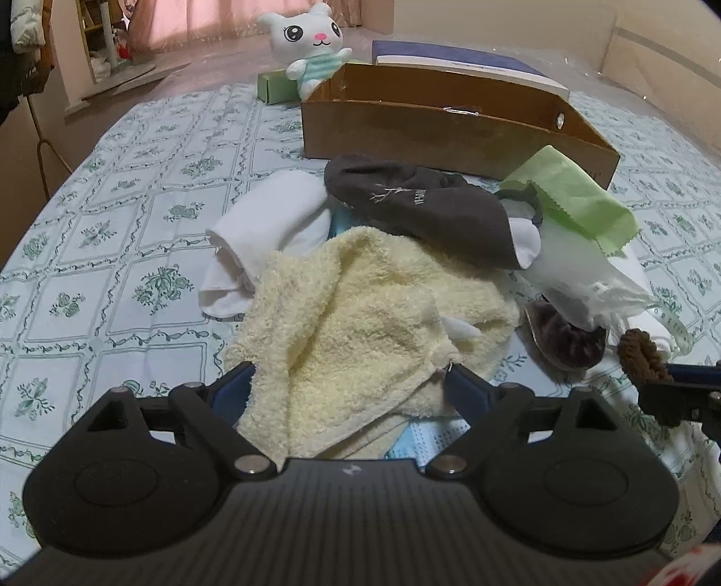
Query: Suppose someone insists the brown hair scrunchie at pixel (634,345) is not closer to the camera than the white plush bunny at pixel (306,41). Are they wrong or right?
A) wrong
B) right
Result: A)
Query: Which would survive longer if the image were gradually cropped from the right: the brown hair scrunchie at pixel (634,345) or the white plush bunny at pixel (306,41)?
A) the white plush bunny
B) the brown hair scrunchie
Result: A)
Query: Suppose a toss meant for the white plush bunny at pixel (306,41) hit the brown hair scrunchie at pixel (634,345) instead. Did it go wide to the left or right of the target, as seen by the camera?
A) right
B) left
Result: A)
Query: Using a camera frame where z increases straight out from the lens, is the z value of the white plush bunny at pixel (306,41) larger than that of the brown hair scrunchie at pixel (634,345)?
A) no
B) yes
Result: B)
